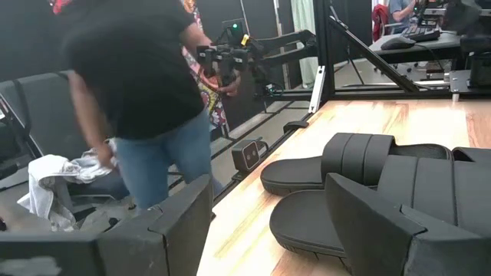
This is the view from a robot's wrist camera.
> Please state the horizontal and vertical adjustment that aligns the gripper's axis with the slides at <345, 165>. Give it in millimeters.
107 to the right; 77 down
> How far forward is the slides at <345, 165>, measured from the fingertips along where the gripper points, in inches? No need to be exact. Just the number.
7
